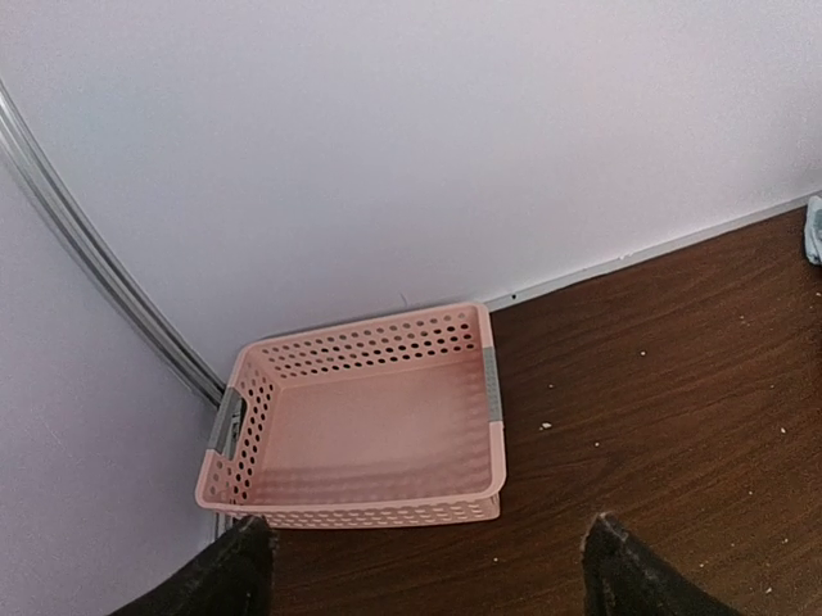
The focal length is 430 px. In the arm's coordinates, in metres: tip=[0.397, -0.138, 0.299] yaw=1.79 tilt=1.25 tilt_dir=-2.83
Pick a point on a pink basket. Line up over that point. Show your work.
Pink basket: pixel (366, 348)
Spot straight below the gripper: below the picture
Offset right in the picture ≈ -0.131 m
Offset up in the picture ≈ 0.303 m
Picture right, in the arm's axes = (cos(yaw), sin(yaw)) = (cos(1.79), sin(1.79)) = (-0.217, 0.976)
Picture up, in the arm's axes = (-sin(yaw), cos(yaw)) = (-0.976, -0.217)
Move = offset right × picture right + offset up × picture up = -0.131 × (-0.217, 0.976) + 0.303 × (-0.976, -0.217) = (-0.267, -0.194) m
Goal = tip + move = (0.397, -0.138) + (-0.267, -0.194) = (0.130, -0.332) m
Length of the move = √((-0.267)² + (-0.194)²) = 0.330 m
Lined up before the move (within 0.02 m)? 0.330 ≥ 0.02, so no
